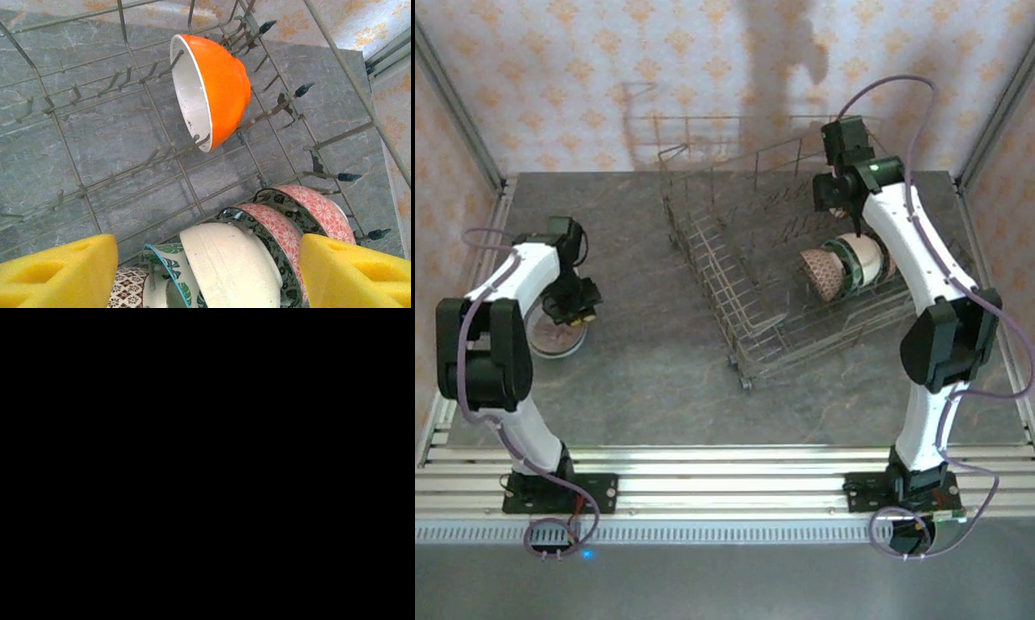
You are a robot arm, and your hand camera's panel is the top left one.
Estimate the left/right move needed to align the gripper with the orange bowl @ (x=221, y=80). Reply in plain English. Taken left-right from the claw, the orange bowl @ (x=221, y=80) is located 11 mm right.
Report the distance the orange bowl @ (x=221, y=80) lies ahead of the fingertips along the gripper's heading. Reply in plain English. The approach depth from the fingertips to the orange bowl @ (x=221, y=80) is about 147 mm.
